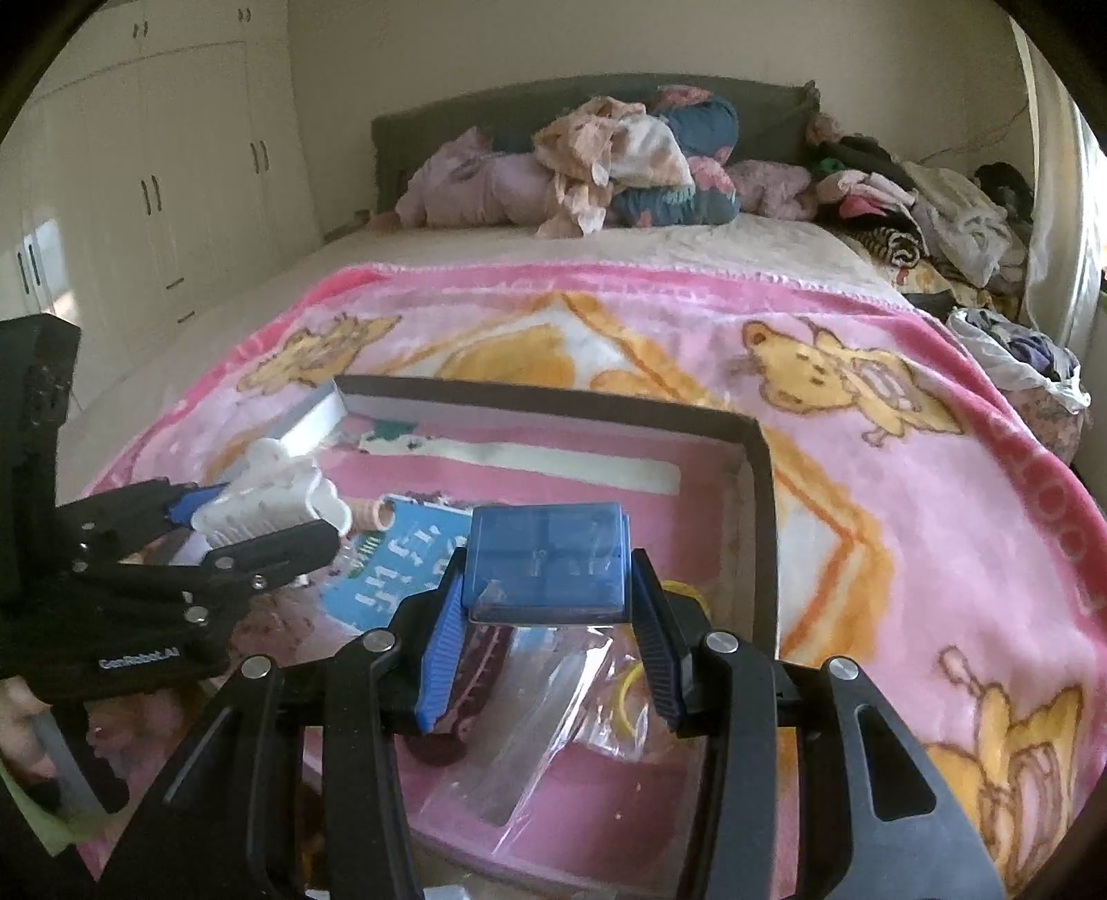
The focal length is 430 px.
**Question:** closest to cam between the small blue plastic box at pixel (540, 563) and the blue printed card at pixel (401, 561)?
**Answer:** The small blue plastic box.

**Question:** I need the width of the small blue plastic box at pixel (540, 563).
**Answer:** Roughly 4.1 cm.

**Question:** Estimate the distance between the camera and the pink blanket at pixel (866, 408).
**Answer:** Roughly 26.4 cm.

